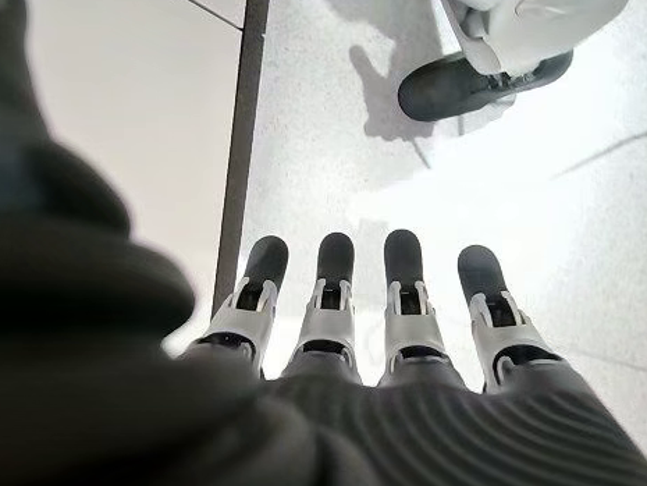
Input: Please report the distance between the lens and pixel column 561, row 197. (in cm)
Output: Approximately 45.3 cm.
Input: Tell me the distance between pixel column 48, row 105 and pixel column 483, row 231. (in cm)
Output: Looks like 42.3 cm.
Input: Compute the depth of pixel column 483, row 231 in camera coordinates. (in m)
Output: 0.477 m or so.
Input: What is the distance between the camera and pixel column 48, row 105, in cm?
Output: Depth: 26.6 cm.
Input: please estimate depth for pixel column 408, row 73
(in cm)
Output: Depth: 46.4 cm.
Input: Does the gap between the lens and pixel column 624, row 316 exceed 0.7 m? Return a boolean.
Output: False
